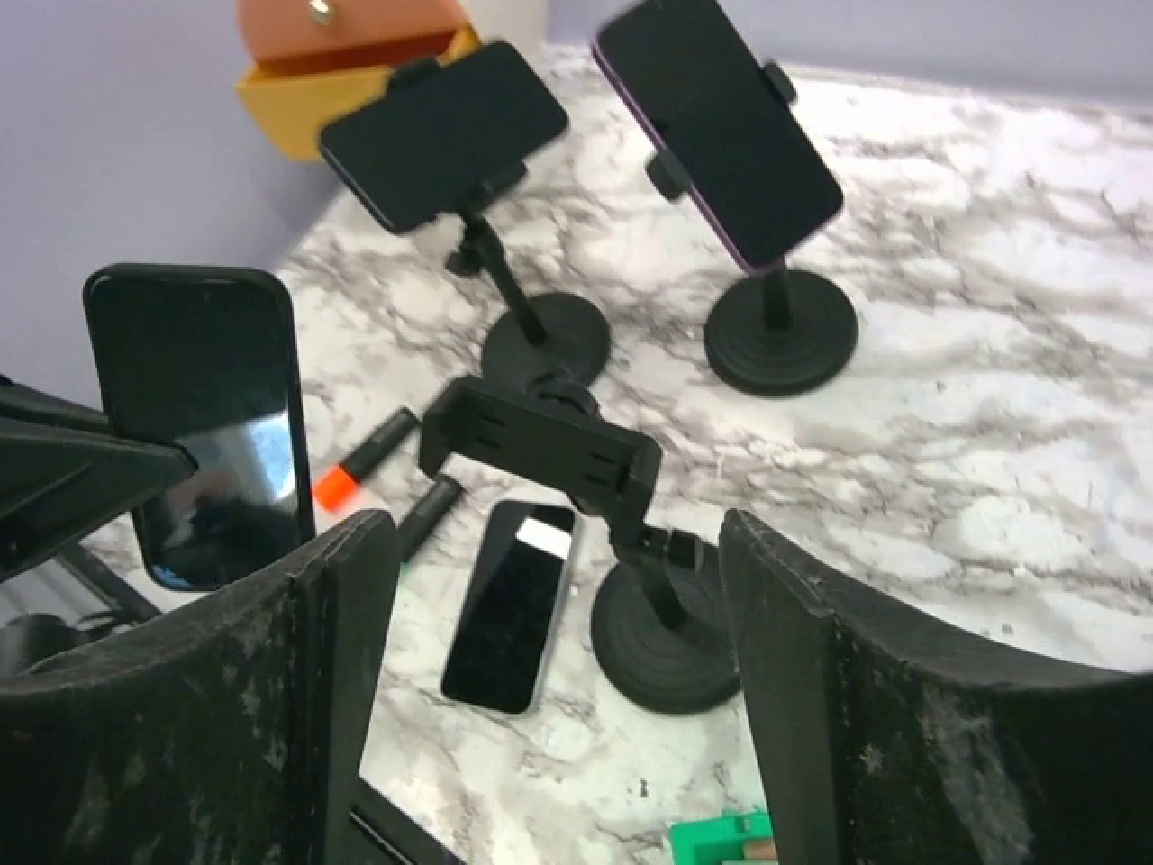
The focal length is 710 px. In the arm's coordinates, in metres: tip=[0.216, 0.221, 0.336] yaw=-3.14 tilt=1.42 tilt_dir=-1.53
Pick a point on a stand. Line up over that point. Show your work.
Stand: pixel (662, 647)
Where the gripper would land: (724, 743)
Error right in the image ≈ -0.031 m
Error up in the image ≈ 0.055 m
Image right, in the arm's axes = (cos(yaw), sin(yaw)) = (cos(-3.14), sin(-3.14)) = (-1.000, -0.002)
Image up, in the arm's axes = (-sin(yaw), cos(yaw)) = (0.002, -1.000)
Move = error right · image right + error up · image up = -0.031 · (-1.000, -0.002) + 0.055 · (0.002, -1.000) = (0.031, -0.055) m
Goal = tip + move = (0.216, 0.221) + (0.031, -0.055) = (0.247, 0.166) m
Length of the move = √(0.031² + (-0.055)²) = 0.063 m
Lined up before the move (within 0.02 m)? 0.063 ≥ 0.02, so no
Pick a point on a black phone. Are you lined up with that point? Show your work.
Black phone: pixel (193, 343)
Where the gripper would land: (724, 743)
Error right in the image ≈ -0.164 m
Error up in the image ≈ 0.116 m
Image right, in the arm's axes = (cos(yaw), sin(yaw)) = (cos(-3.14), sin(-3.14)) = (-1.000, -0.002)
Image up, in the arm's axes = (-sin(yaw), cos(yaw)) = (0.002, -1.000)
Move = error right · image right + error up · image up = -0.164 · (-1.000, -0.002) + 0.116 · (0.002, -1.000) = (0.164, -0.116) m
Goal = tip + move = (0.216, 0.221) + (0.164, -0.116) = (0.380, 0.105) m
Length of the move = √(0.164² + (-0.116)²) = 0.201 m
Lined up (within 0.02 m)? 0.201 ≥ 0.02, so no
